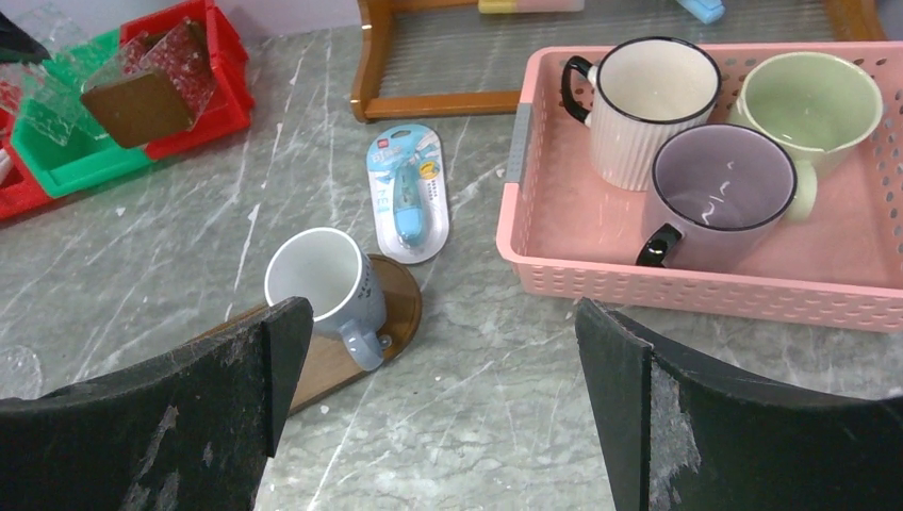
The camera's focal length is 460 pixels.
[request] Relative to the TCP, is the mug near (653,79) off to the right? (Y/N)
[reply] Y
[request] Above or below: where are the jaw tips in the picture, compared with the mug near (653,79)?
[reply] In the picture, the jaw tips are below the mug near (653,79).
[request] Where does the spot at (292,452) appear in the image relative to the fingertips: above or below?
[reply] In the image, the spot at (292,452) is below the fingertips.
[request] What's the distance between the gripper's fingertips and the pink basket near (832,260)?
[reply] Straight-line range from the fingertips to the pink basket: 35.8 centimeters.
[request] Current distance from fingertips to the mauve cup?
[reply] Straight-line range from the fingertips to the mauve cup: 31.4 centimeters.
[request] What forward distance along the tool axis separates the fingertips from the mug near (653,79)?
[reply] Moving straight along its axis, the tool tip reaches the level of the mug near (653,79) after 26.2 centimeters.
